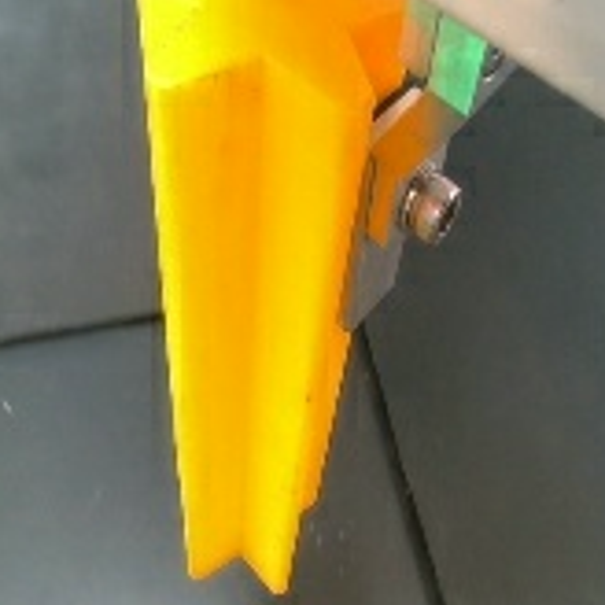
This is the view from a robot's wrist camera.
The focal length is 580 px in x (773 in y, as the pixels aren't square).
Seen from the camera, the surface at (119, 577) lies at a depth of 295 millimetres.
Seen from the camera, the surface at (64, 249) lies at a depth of 355 millimetres.
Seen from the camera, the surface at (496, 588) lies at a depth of 278 millimetres.
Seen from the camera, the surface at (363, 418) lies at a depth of 354 millimetres.
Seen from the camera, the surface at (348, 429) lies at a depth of 349 millimetres.
